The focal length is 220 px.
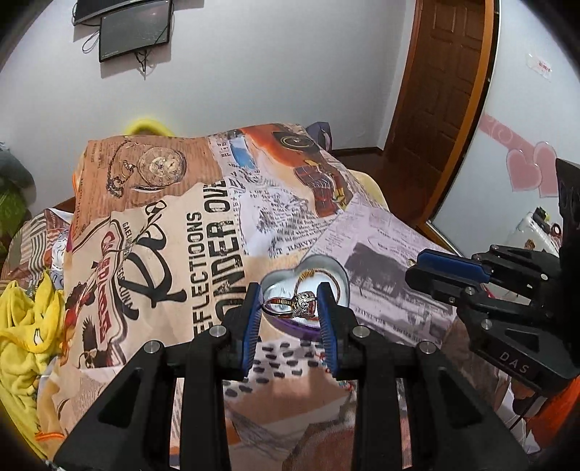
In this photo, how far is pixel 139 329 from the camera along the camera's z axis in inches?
7.07

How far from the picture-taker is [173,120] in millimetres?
1054

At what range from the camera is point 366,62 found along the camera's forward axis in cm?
133.5

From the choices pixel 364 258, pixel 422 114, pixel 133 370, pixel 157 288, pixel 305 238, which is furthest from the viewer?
pixel 422 114

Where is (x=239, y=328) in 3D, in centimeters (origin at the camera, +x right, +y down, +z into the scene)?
(-2.1, 3.9, 8.3)

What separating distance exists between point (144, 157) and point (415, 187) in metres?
1.964

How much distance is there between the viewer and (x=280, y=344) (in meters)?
0.214

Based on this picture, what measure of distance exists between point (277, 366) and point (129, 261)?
0.219m

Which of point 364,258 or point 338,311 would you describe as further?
point 364,258

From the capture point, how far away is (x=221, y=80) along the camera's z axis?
1.037m

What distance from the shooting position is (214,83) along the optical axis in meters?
1.030

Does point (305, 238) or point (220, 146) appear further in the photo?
point (220, 146)

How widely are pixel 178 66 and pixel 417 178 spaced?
6.708ft

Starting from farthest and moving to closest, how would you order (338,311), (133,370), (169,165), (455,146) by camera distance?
(455,146)
(169,165)
(338,311)
(133,370)

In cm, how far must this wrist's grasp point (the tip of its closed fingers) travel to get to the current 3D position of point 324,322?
4.1

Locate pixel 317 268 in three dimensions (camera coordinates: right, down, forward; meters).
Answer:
(0.031, 0.042, 0.262)

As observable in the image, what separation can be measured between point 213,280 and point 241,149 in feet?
1.687

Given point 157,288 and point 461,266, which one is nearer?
point 461,266

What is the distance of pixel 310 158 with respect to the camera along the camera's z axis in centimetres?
63.1

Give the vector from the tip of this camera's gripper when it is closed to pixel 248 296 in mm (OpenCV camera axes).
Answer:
(-21, -3, -23)

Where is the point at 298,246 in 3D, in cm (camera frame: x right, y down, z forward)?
(1.1, 1.9, 31.9)

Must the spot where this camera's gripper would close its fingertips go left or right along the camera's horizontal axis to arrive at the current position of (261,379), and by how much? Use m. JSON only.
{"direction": "left", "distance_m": 0.026}

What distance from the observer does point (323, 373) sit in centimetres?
18.8

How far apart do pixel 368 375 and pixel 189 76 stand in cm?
140.0

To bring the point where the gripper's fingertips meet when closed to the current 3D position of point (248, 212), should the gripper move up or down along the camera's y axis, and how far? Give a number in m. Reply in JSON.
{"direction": "up", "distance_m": 0.068}

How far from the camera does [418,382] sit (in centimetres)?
5.4

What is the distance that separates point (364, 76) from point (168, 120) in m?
1.520
